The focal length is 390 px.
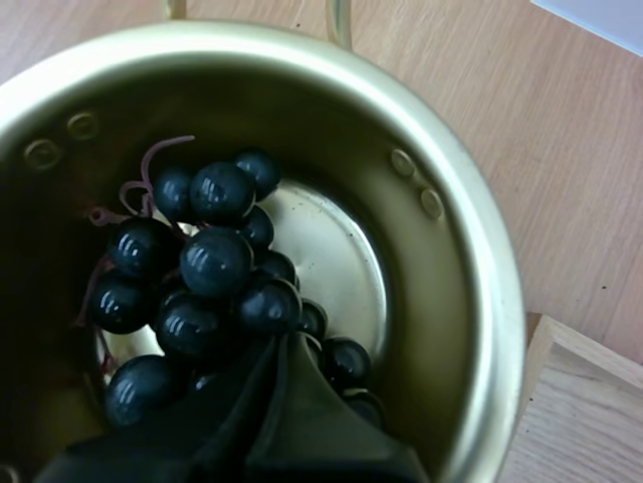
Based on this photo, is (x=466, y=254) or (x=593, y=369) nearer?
(x=466, y=254)

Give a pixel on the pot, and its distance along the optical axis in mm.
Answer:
(472, 253), 104 mm

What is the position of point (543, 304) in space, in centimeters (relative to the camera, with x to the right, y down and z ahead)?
(9.8, 2.7, 17.4)

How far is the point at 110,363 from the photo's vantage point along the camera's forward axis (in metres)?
0.152

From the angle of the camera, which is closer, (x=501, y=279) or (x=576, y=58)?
(x=501, y=279)

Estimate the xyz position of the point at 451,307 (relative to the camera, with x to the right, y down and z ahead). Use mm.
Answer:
(38, 19, 118)

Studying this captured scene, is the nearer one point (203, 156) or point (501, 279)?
point (501, 279)

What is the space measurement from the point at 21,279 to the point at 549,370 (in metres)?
0.200

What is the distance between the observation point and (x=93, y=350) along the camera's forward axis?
15.3 cm

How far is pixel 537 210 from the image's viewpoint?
0.595 feet

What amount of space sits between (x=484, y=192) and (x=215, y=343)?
85mm

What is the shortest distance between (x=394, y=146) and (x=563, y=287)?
4.57 inches

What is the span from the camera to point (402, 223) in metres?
0.141

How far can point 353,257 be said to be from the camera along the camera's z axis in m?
0.170

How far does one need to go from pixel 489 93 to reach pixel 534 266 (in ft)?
0.282

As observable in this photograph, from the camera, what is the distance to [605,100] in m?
0.192

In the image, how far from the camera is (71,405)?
0.136m

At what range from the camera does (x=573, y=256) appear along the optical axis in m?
0.179
